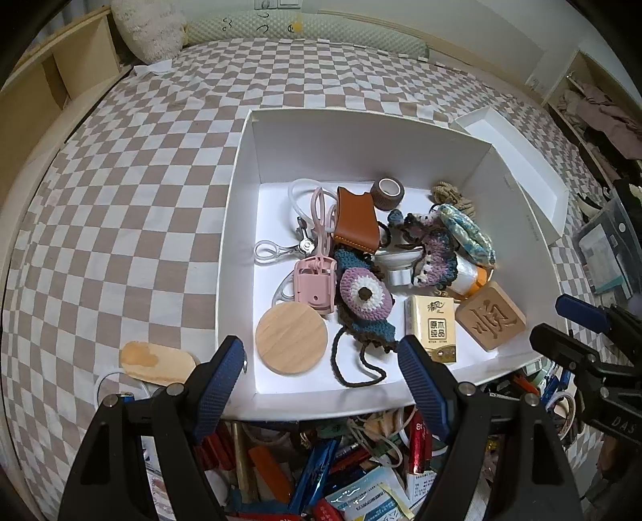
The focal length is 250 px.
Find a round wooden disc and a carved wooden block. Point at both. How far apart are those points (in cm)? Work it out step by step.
Round wooden disc: pixel (292, 337), depth ≈ 22.1 cm
Carved wooden block: pixel (490, 315), depth ≈ 22.7 cm
Offset in the image plane ≈ 21.9 cm
Depth offset = 22.7 − 22.1 = 0.6 cm
Distance = √(offset in the image plane² + depth offset²) = √(21.9² + 0.6²) = 21.9 cm
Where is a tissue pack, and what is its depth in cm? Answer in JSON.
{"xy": [431, 329], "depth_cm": 22.7}
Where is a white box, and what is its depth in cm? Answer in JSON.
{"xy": [237, 241], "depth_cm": 18.4}
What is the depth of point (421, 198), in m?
0.322
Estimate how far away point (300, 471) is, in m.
0.176
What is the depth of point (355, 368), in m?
0.232
